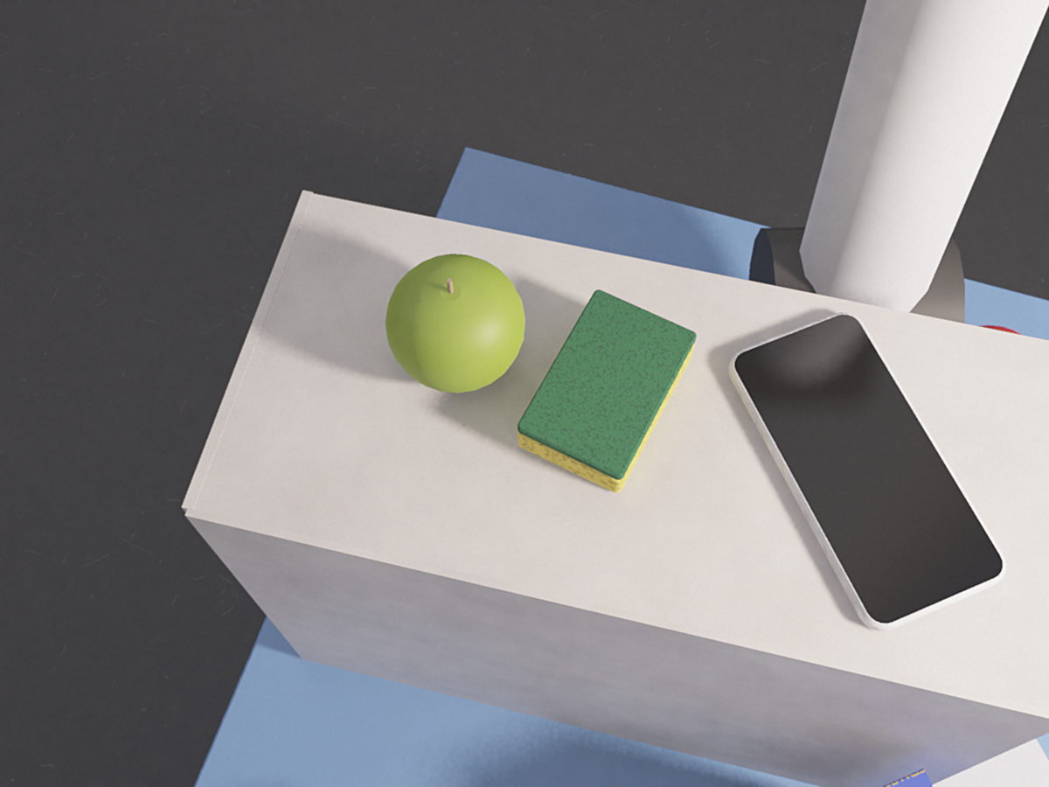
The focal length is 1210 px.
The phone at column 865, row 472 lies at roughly 23.3 inches from the camera.
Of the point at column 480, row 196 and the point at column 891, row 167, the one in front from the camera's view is the point at column 891, row 167.
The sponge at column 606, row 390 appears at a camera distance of 23.4 inches.
